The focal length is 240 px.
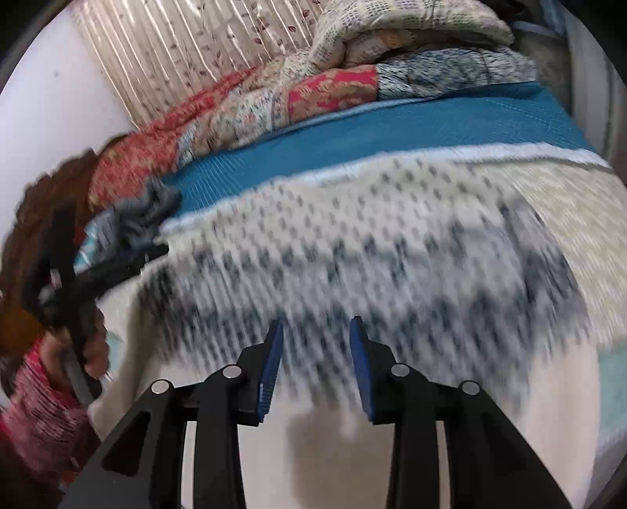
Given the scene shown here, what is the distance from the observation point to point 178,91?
96.6 centimetres

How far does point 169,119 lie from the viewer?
78.5 cm

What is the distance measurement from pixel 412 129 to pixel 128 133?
1379 mm

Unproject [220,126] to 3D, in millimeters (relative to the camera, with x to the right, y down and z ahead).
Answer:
(-287, -418, 598)

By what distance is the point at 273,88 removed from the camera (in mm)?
516

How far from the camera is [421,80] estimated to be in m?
0.404

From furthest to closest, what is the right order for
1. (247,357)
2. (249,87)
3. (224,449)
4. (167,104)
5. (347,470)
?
(167,104), (249,87), (347,470), (247,357), (224,449)

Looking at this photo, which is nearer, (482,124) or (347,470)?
(347,470)

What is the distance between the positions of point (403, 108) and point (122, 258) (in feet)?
1.729

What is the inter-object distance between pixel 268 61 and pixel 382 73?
2.067 ft

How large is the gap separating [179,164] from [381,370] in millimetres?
875

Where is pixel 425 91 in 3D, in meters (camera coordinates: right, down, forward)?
(0.250, -0.399, 0.404)

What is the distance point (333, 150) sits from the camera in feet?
1.204

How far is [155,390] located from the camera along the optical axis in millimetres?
60

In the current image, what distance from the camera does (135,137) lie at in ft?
2.629

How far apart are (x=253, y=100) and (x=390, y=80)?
14.55 inches

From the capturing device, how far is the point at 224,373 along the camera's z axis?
7.5cm

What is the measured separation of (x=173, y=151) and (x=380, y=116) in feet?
2.260

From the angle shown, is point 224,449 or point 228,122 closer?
point 224,449

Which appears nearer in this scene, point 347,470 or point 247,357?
point 247,357

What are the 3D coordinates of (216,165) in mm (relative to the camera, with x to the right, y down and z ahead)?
(-262, -263, 557)

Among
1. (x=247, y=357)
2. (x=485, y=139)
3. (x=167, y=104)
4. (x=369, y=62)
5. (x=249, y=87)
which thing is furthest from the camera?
(x=167, y=104)

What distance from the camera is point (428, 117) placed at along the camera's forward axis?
0.339m
